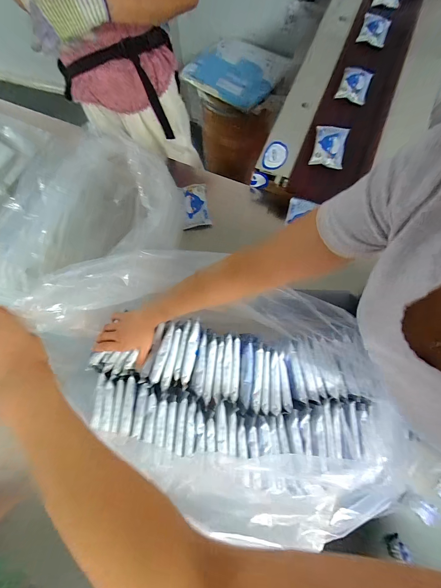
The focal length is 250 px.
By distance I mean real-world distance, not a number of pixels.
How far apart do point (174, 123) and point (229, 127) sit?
476 mm

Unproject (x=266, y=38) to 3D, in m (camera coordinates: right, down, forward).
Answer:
(0.211, -1.172, 1.155)

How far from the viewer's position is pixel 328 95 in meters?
0.760

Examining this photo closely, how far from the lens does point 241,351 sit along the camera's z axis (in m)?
0.510

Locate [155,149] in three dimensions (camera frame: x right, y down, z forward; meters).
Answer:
(-0.224, -0.495, 0.863)

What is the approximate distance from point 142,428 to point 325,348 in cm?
38.8

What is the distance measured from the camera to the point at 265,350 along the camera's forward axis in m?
0.504

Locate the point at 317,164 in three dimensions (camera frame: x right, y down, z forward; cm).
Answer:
(27.0, -35.9, 70.0)

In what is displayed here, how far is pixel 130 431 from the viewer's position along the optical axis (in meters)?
0.470

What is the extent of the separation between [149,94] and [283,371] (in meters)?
0.831

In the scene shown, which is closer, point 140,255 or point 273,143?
point 140,255

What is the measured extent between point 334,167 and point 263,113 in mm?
748

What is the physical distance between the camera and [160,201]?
2.413ft

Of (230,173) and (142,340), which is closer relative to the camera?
(142,340)

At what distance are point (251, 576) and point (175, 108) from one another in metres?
1.009

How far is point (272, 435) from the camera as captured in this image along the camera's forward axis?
46.9 centimetres

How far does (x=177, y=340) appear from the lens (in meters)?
0.502

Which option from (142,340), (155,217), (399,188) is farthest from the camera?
(155,217)

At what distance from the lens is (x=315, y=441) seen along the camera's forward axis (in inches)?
18.45

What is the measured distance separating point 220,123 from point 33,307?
4.013 feet

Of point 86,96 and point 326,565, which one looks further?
point 86,96

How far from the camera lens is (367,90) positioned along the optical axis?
0.774 metres

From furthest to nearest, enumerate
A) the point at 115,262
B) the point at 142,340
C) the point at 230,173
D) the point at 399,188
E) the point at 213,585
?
the point at 230,173
the point at 142,340
the point at 115,262
the point at 399,188
the point at 213,585
